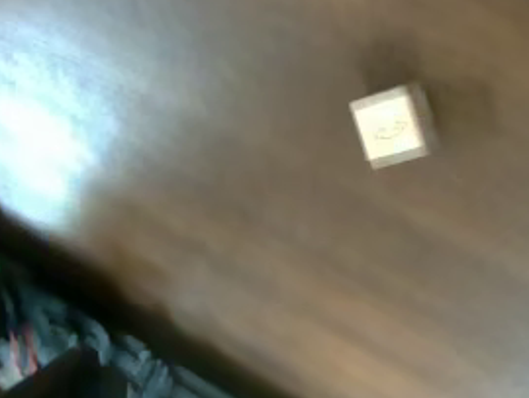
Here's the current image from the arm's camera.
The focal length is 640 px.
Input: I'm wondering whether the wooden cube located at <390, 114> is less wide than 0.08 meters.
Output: Yes.
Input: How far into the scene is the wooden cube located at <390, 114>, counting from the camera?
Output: It's about 12.3 inches away.
